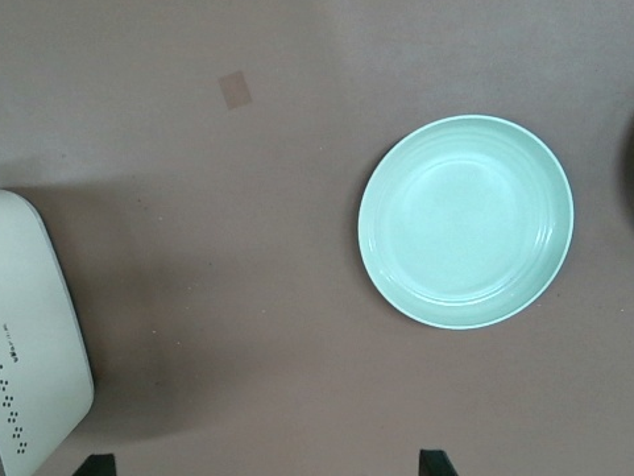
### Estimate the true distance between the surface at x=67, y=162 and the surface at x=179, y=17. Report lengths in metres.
I get 0.172 m.

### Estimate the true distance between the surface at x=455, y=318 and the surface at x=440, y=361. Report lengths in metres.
I get 0.055 m.

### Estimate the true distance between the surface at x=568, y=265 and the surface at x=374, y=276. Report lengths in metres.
I get 0.194 m.

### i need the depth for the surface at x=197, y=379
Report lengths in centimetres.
52.4 cm.

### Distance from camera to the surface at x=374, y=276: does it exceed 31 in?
No

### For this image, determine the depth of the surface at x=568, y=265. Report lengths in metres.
0.509 m.

